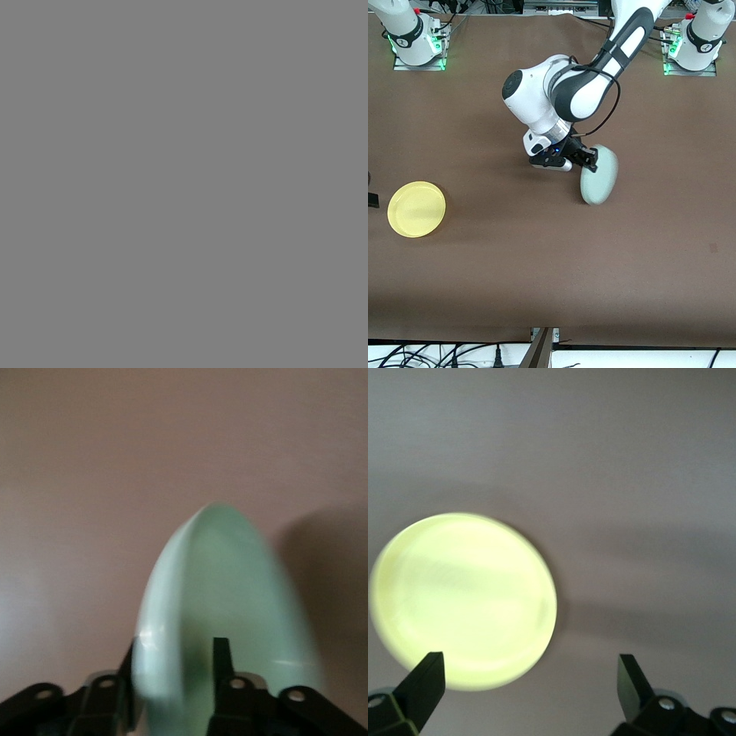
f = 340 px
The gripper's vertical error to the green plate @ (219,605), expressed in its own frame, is 15 mm up.
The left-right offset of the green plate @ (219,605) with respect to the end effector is 22 mm right.
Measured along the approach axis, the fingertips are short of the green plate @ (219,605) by 35 mm.
